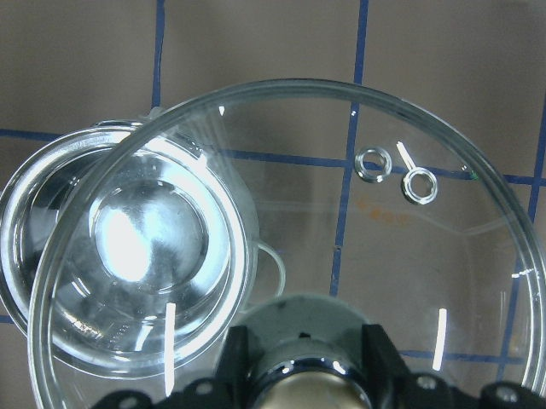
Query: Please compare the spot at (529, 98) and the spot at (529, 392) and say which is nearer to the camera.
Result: The spot at (529, 392)
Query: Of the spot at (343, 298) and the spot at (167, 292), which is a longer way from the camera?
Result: The spot at (343, 298)
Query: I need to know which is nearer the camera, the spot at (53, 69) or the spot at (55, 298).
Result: The spot at (55, 298)
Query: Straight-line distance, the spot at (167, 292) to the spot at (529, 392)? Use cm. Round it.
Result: Around 37 centimetres
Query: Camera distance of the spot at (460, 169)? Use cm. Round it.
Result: Around 49 centimetres
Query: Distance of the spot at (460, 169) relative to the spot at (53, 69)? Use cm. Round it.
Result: Around 51 centimetres
